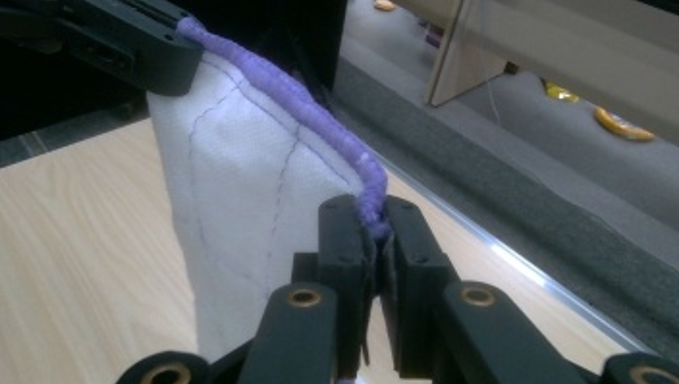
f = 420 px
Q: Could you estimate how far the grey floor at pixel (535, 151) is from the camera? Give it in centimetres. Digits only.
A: 170
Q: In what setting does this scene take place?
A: Indoors, at a light wood-grain tabletop
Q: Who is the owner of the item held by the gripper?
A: The photo does not show who owns it, so this cannot be determined.
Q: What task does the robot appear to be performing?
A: Holding or spreading a piece of fabric
